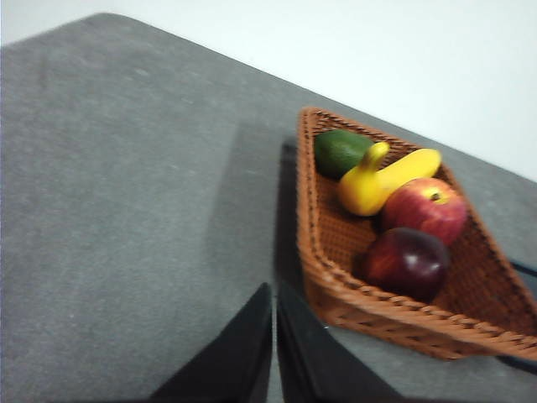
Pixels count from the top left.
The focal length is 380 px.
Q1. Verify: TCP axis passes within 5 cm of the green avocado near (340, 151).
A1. no

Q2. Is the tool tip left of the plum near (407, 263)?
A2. yes

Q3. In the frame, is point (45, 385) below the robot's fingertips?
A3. yes

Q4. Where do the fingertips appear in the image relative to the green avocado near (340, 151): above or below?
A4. below

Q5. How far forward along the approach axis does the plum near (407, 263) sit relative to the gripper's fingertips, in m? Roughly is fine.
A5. 0.14 m

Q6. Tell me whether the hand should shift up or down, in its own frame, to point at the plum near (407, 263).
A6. down

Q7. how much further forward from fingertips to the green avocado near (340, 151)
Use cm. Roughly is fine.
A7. 31 cm

